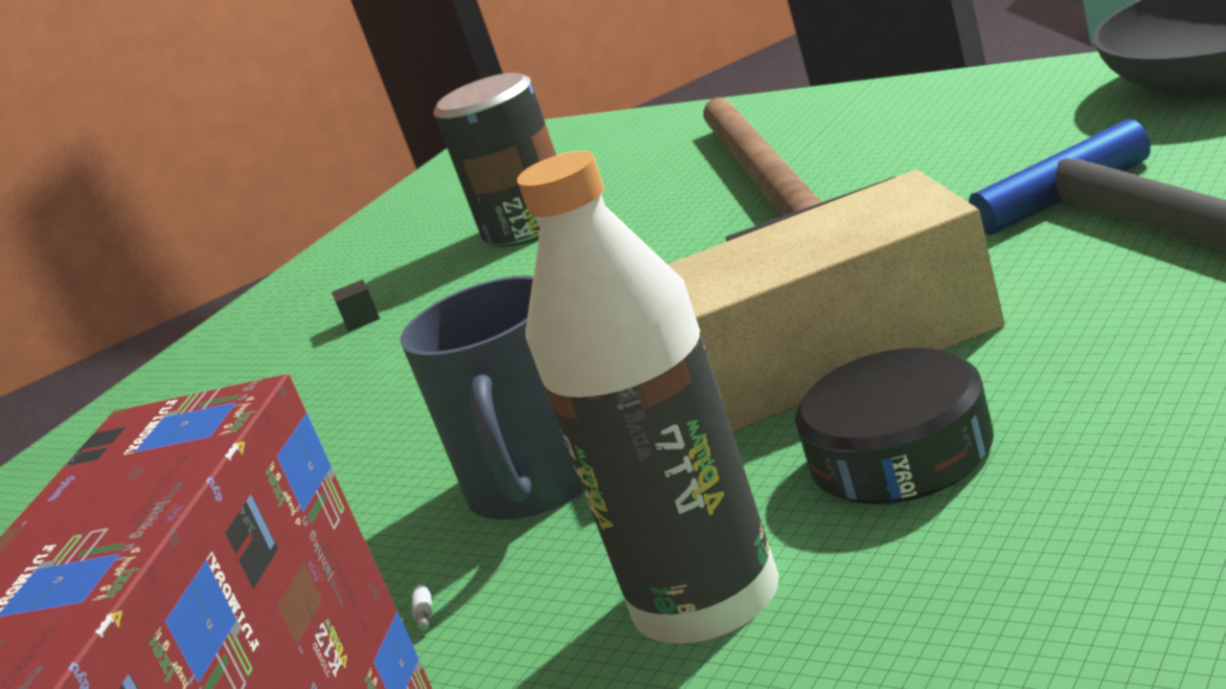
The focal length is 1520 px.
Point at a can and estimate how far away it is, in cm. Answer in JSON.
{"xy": [495, 152], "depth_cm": 107.7}
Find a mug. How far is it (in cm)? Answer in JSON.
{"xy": [491, 399], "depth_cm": 70.3}
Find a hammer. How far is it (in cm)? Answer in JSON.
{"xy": [1104, 189], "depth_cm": 83.4}
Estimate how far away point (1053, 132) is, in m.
0.985
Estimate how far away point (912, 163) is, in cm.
101.5
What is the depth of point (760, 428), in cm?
76.0
